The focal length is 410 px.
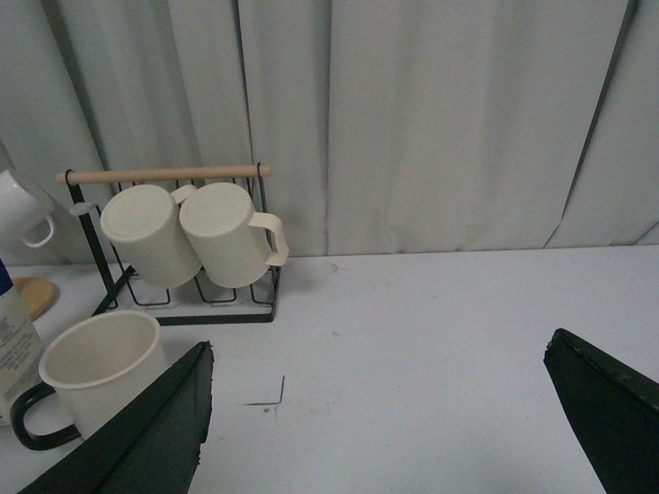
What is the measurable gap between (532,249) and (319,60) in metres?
0.43

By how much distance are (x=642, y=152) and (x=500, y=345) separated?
1.074ft

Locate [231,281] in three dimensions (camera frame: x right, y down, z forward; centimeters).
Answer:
(-11.3, 3.4, 47.1)

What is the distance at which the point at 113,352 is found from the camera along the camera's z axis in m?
0.40

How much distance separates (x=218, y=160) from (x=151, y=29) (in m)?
0.16

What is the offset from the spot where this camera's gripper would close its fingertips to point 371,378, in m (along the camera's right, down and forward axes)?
(0.035, 0.110, 0.328)

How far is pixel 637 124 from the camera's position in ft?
1.67

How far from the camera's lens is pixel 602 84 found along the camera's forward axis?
1.584 feet

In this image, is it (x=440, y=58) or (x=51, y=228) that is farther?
(x=51, y=228)

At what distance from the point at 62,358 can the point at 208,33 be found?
1.165ft

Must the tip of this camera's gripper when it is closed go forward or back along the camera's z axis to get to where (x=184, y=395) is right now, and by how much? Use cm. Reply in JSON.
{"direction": "back", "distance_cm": 1.8}

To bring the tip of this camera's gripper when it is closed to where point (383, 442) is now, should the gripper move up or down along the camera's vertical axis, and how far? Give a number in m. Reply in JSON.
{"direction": "down", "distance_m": 0.147}

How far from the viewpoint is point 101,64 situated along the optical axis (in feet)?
1.52

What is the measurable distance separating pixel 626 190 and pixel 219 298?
1.920 ft

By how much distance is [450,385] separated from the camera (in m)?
0.42

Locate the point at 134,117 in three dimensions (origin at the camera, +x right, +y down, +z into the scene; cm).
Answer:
(-23.3, -16.0, 48.4)

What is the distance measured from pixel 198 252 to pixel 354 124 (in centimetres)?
24.3

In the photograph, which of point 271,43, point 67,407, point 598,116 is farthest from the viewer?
point 598,116

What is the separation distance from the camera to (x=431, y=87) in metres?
0.49

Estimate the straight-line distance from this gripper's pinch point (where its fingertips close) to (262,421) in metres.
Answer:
0.33

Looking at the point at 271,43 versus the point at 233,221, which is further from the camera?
the point at 271,43

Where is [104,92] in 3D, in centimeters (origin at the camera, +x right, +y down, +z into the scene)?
(-26.8, -19.0, 48.3)

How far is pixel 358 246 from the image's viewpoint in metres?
0.63

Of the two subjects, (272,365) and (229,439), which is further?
(272,365)

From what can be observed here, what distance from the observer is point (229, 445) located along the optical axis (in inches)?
14.39

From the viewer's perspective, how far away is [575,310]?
0.52 m

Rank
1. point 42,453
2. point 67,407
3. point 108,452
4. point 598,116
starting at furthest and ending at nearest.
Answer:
point 598,116 → point 42,453 → point 67,407 → point 108,452
